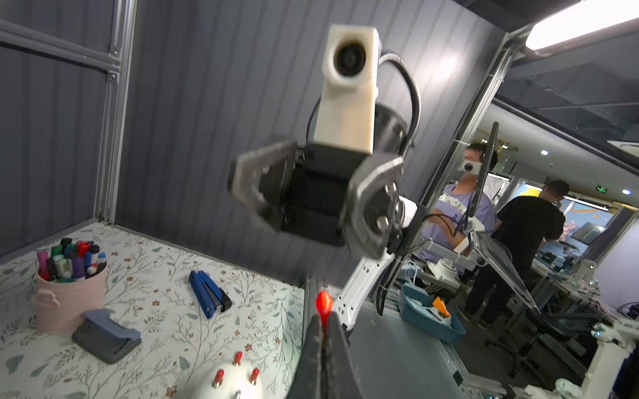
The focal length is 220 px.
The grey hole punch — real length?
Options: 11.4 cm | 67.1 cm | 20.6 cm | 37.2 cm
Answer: 11.4 cm
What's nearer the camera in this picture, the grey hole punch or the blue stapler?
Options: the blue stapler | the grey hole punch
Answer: the grey hole punch
